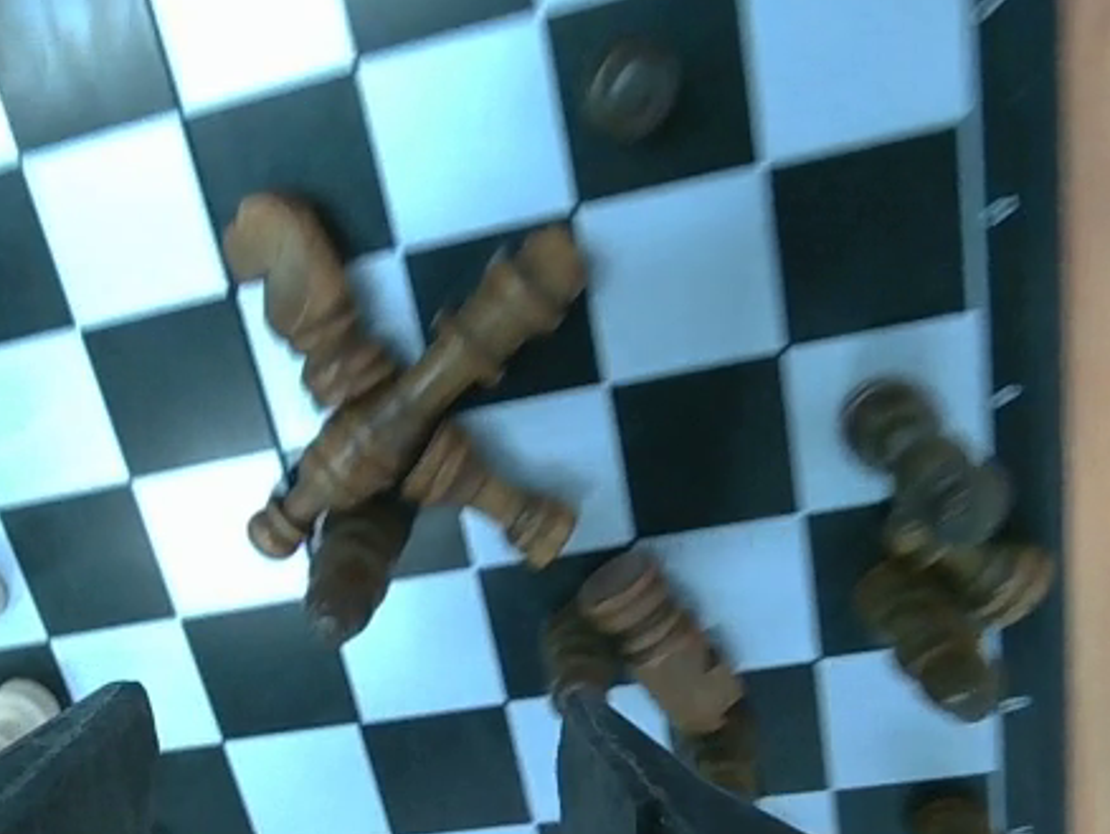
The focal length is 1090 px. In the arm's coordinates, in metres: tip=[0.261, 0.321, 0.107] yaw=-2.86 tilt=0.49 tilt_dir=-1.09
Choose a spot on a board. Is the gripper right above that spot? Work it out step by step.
Board: pixel (102, 209)
Where the gripper would land: (393, 578)
Offset right in the image ≈ -0.056 m
Offset up in the image ≈ 0.061 m
Image right, in the arm's axes = (cos(yaw), sin(yaw)) = (cos(-2.86), sin(-2.86)) = (-0.961, -0.278)
Image up, in the arm's axes = (-sin(yaw), cos(yaw)) = (0.278, -0.961)
Move = offset right × image right + offset up × image up = -0.056 × (-0.961, -0.278) + 0.061 × (0.278, -0.961) = (0.071, -0.043) m
Goal = tip + move = (0.261, 0.321) + (0.071, -0.043) = (0.332, 0.278) m
Length of the move = √(0.071² + (-0.043)²) = 0.083 m
Lined up (within 0.02 m)? 0.083 ≥ 0.02, so no
